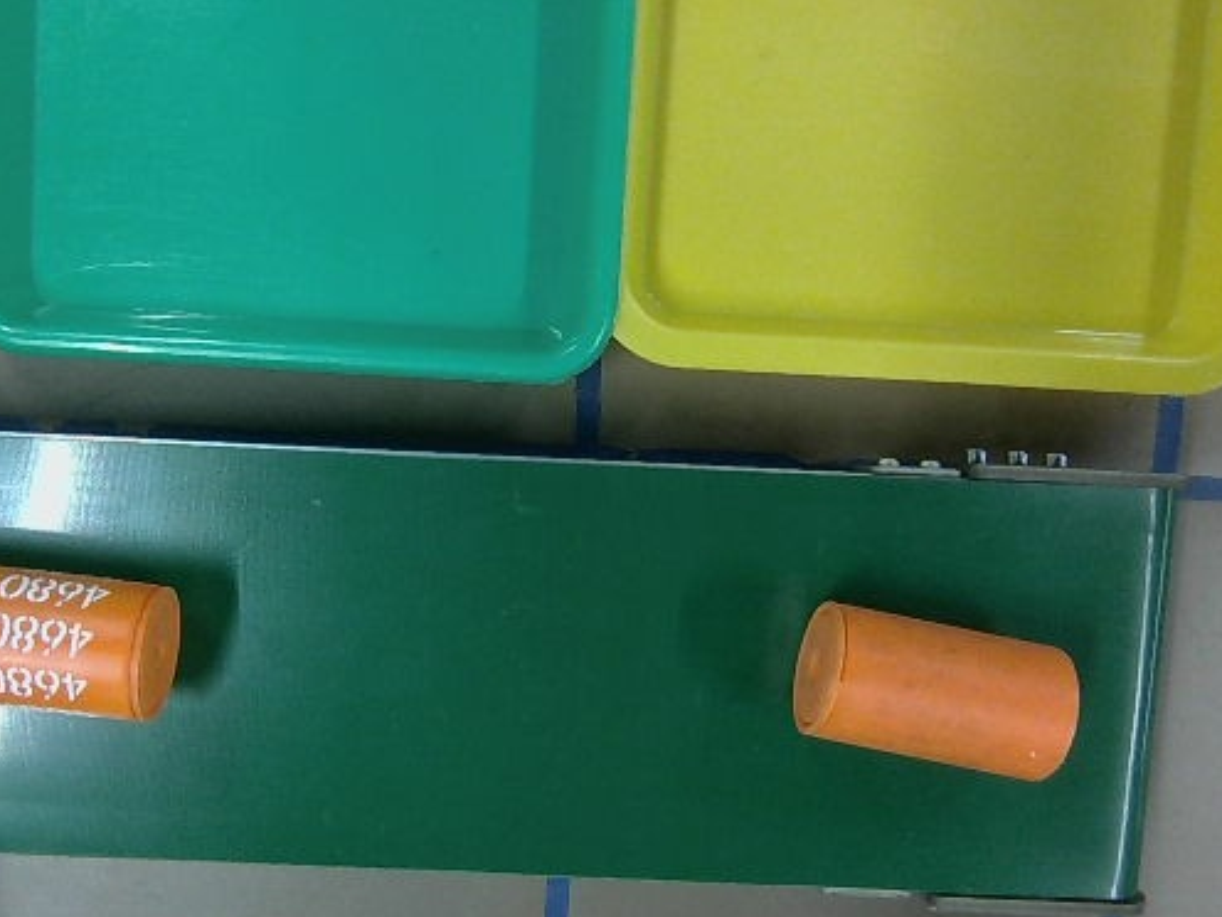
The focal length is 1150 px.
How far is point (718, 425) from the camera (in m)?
0.465
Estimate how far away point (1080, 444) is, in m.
0.467
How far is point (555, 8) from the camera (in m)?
0.438
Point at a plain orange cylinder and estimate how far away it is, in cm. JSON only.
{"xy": [883, 684], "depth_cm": 38.2}
